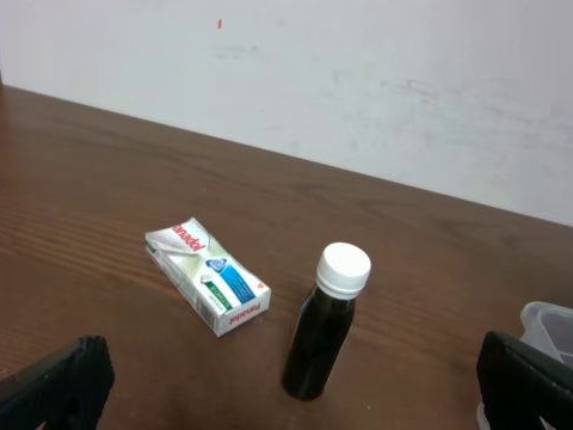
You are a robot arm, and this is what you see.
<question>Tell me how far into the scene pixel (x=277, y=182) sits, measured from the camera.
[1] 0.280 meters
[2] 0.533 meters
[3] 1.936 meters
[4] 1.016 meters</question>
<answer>2</answer>
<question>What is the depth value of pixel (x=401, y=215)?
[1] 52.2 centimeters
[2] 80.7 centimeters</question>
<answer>1</answer>
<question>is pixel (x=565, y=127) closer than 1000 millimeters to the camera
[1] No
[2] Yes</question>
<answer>2</answer>
